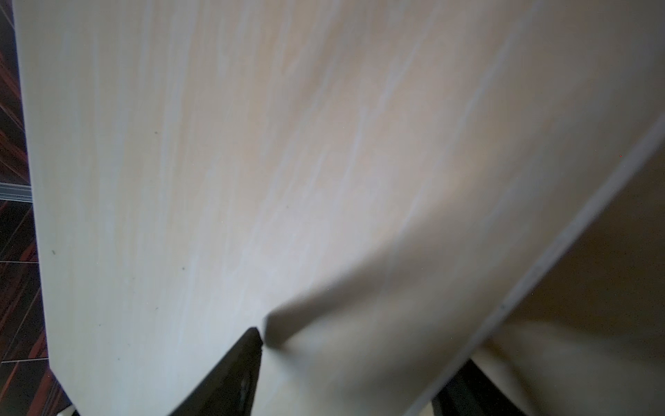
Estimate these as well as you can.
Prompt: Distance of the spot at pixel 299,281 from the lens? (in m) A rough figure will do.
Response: 0.08 m

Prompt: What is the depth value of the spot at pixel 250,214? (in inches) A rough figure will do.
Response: 3 in

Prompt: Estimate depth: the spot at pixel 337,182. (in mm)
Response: 70 mm

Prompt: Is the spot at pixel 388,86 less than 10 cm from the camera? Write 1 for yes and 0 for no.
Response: 1

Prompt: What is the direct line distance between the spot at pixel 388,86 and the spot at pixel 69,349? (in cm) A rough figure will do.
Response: 31 cm

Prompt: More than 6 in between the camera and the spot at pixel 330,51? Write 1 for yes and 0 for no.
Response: 0

